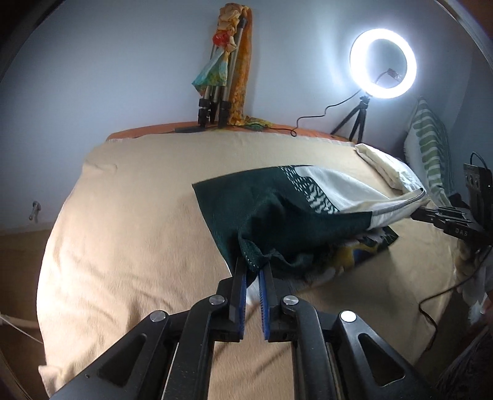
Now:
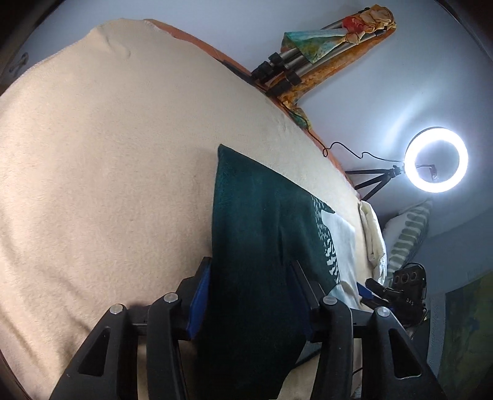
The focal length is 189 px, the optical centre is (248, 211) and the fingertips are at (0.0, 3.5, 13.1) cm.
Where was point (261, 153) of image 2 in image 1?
[222, 170]
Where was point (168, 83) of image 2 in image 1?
[145, 169]
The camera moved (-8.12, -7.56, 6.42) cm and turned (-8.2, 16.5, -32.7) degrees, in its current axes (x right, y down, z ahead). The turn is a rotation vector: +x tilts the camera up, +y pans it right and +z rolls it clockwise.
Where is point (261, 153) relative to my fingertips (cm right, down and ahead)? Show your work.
Same point in image 1: (222, 170)
Lens distortion: small
Corrected for the turn = (222, 170) rotated by (8.2, -16.5, 32.7) degrees = (202, 113)
Shift in x = 202 − 261 = -59 px
Pixels from centre = 202 − 248 = -46 px
Depth = (focal length × move right − pixels from centre × move ahead) ÷ shift = (189 × (-8.12) − (-46) × 6.42) ÷ (-59) = (-1534.68 − (-295.32)) ÷ (-59) = -1239.36 ÷ (-59) = 21.0 cm
Right of the camera ≈ 1.5 cm
Down from the camera ≈ -6.7 cm
From the fingertips = (right, down, depth) − fingertips = (1.5, -6.7, 21.0) − (0.0, 3.5, 13.1) = (1.5, -10.2, 7.9) cm
Between the fingers? no
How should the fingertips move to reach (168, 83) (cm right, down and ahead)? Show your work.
Same point in image 1: (145, 169)
Lens distortion: too large to triangulate
Estimated depth ≈ 14.5 cm
Right of the camera ≈ -8.0 cm
Down from the camera ≈ -12.9 cm
From the fingertips = (right, down, depth) − fingertips = (-8.0, -12.9, 14.5) − (0.0, 3.5, 13.1) = (-8.0, -16.4, 1.4) cm
Between the fingers? no
